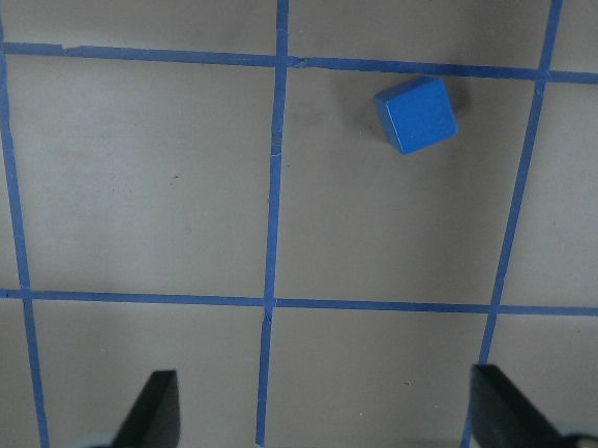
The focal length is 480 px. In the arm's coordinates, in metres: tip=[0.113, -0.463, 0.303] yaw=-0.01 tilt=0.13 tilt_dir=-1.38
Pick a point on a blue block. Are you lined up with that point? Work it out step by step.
Blue block: pixel (415, 112)
Going straight down, the gripper lands at: (289, 188)
Error right in the image ≈ 0.101 m
Error up in the image ≈ 0.072 m
Image right, in the arm's axes = (cos(yaw), sin(yaw)) = (cos(-0.01), sin(-0.01)) = (1.000, -0.010)
Image up, in the arm's axes = (-sin(yaw), cos(yaw)) = (0.010, 1.000)
Move = error right × image right + error up × image up = 0.101 × (1.000, -0.010) + 0.072 × (0.010, 1.000) = (0.102, 0.071) m
New position = tip + move = (0.113, -0.463) + (0.102, 0.071) = (0.215, -0.392) m
Distance to move = √(0.102² + 0.071²) = 0.124 m
Lined up (within 0.02 m)? 0.124 ≥ 0.02, so no
